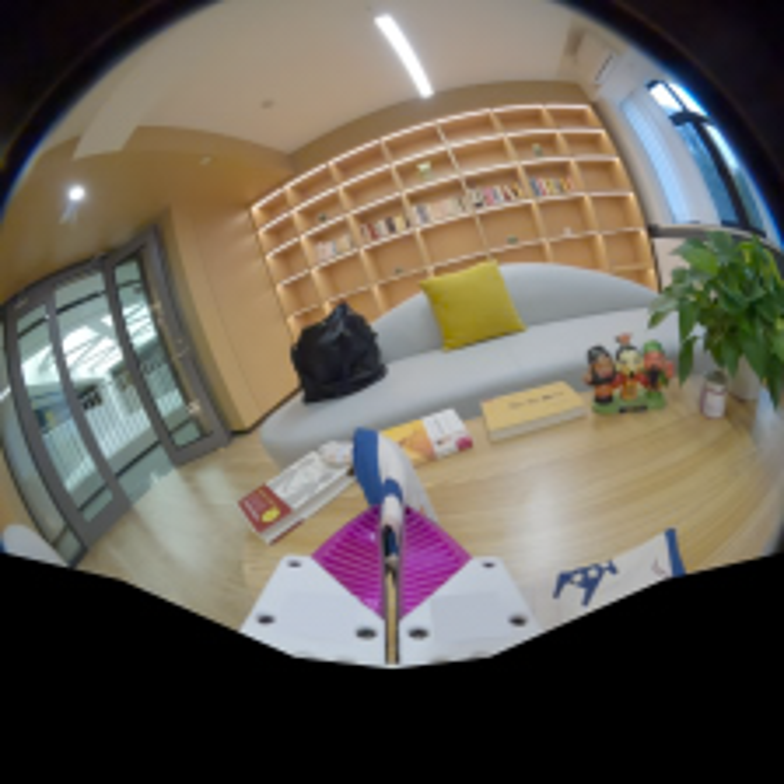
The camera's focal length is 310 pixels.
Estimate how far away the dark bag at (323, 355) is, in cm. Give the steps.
Real size ≈ 36.7 cm
Endpoints: (294, 365), (377, 337)
Size in pixels = √((377 − 294)² + (365 − 337)²) = 88 px
Distance from the camera = focal length × real size / size in pixels = 310 × 36.7 / 88 = 129.3 cm
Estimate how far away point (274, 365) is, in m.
2.88
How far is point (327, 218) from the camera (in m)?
2.78
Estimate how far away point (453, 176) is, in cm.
221.3
